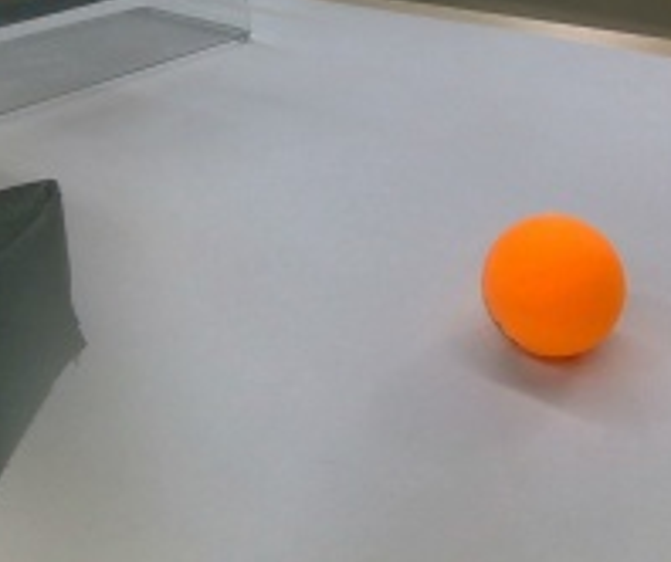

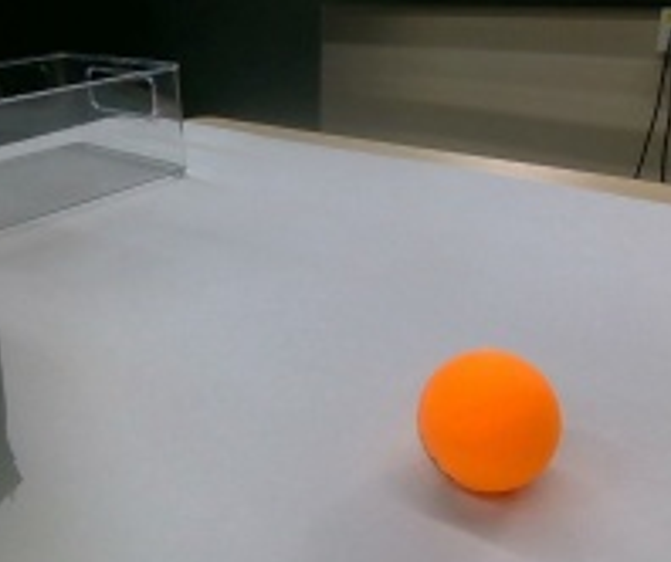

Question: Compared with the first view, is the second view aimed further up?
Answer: Yes

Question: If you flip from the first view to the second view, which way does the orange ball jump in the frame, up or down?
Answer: Down

